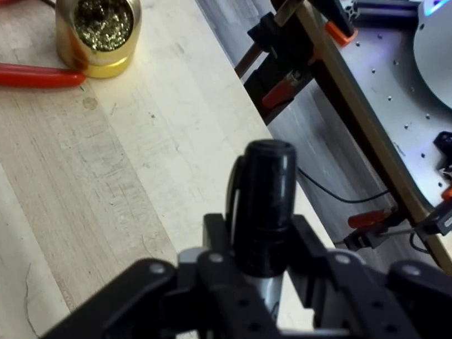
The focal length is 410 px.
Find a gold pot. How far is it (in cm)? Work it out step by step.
Position in the image: (94, 50)
Edge pixels: (56, 38), (137, 38)
Size in pixels = 137 - 56 = 81 px
Actual size: about 6.5 cm
Depth = focal length * actual size / size in pixels = 410 * 6.5 / 81 = 32.9 cm
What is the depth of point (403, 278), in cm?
11.8
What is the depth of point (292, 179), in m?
0.149
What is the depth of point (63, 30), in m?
0.314
